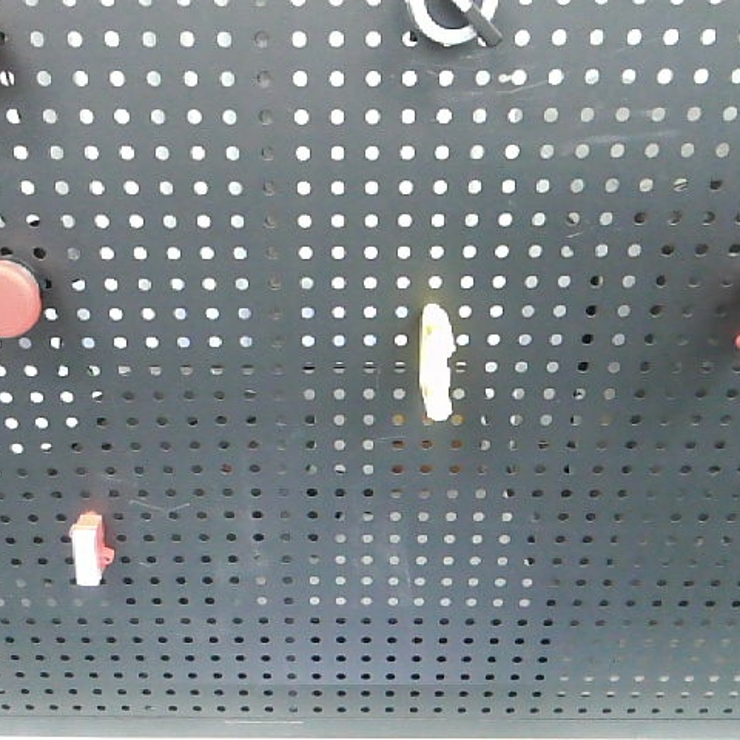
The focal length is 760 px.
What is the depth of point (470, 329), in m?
0.383
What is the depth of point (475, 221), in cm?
35.9
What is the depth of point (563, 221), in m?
0.360
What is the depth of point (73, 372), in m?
0.392
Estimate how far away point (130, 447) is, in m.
0.412
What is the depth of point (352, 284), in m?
0.373
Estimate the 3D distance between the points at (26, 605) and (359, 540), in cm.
21.0
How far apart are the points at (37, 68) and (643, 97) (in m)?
0.265
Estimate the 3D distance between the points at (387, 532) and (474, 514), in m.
0.051
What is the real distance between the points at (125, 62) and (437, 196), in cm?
14.9
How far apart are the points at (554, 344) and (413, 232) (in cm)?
9.4
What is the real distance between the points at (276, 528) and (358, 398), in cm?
9.5
